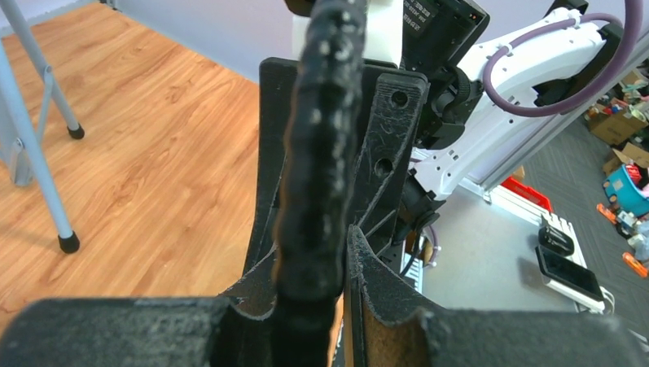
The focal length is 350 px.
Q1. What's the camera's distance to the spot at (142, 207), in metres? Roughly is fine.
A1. 0.51 metres

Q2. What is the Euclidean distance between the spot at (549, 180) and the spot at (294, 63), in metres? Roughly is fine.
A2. 3.34 metres

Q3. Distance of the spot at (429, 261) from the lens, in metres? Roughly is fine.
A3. 0.65 metres

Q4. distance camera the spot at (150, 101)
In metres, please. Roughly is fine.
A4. 0.64 metres

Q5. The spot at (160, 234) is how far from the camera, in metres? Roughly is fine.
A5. 0.49 metres

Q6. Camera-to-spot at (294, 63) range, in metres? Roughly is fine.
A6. 0.17 metres

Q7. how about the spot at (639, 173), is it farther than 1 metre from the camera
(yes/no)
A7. yes

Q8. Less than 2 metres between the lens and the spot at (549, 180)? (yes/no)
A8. no

